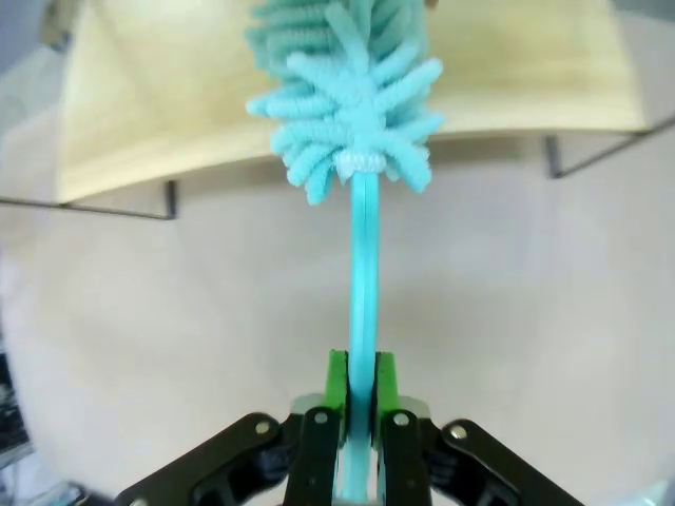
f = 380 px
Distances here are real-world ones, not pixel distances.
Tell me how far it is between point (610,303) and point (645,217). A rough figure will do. About 89mm.
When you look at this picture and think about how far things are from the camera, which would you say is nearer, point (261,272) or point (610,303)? Point (610,303).
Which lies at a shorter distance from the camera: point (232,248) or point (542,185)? Point (542,185).
